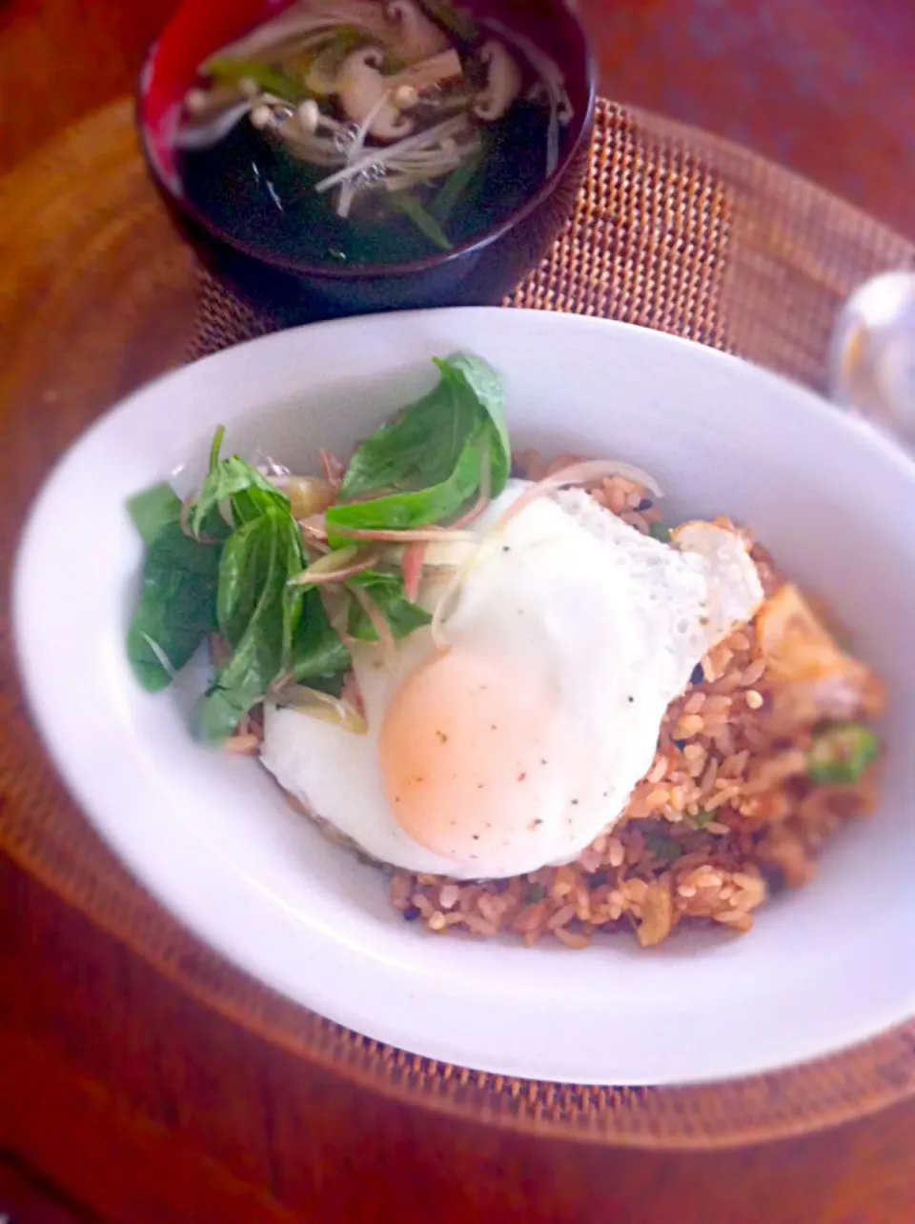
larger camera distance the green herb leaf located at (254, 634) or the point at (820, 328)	The point at (820, 328)
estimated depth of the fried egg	0.278 m
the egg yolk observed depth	0.275 m
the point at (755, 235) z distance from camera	0.328 m
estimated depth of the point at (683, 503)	0.308 m
